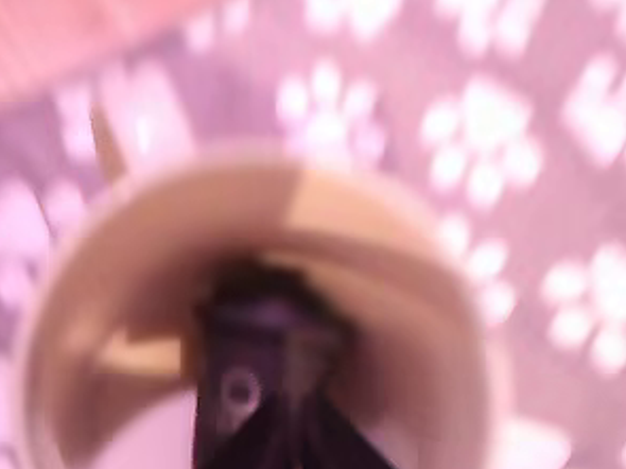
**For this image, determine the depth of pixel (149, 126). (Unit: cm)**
17.8 centimetres

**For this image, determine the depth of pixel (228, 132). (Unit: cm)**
25.0 centimetres

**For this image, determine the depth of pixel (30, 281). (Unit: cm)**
22.9 centimetres

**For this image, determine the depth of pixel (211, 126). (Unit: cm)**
25.0 centimetres

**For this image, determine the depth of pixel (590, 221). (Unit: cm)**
26.3 centimetres

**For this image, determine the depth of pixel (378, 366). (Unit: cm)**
20.9 centimetres

